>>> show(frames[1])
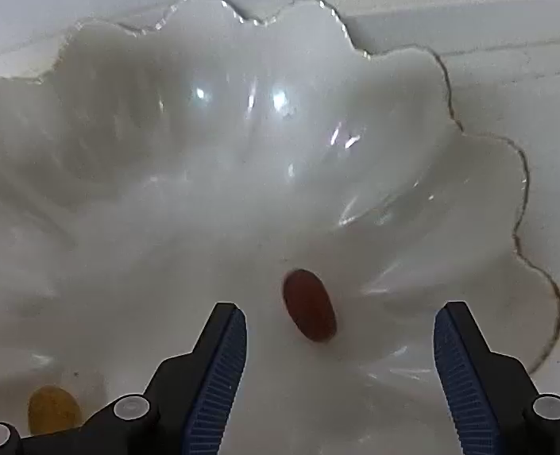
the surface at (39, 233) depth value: 244 millimetres
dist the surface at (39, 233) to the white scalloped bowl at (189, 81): 116 millimetres
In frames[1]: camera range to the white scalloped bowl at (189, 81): 250 millimetres
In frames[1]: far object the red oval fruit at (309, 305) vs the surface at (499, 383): the red oval fruit at (309, 305)
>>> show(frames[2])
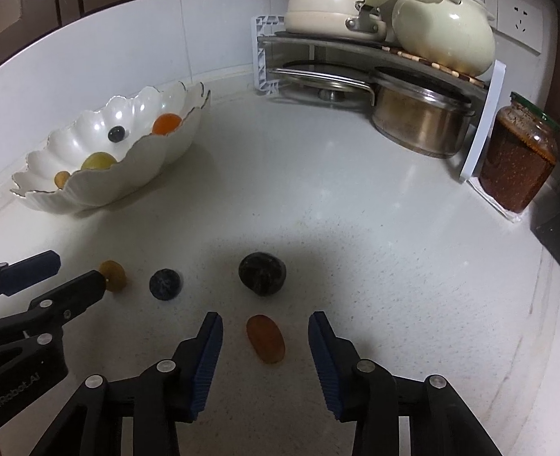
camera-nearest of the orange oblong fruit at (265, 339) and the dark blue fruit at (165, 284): the orange oblong fruit
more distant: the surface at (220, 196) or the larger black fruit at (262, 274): the surface at (220, 196)
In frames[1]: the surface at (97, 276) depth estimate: 239 millimetres
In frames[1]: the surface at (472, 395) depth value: 83 millimetres
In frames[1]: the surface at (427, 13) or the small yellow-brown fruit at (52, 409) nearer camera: the small yellow-brown fruit at (52, 409)
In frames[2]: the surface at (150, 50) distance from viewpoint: 322 millimetres
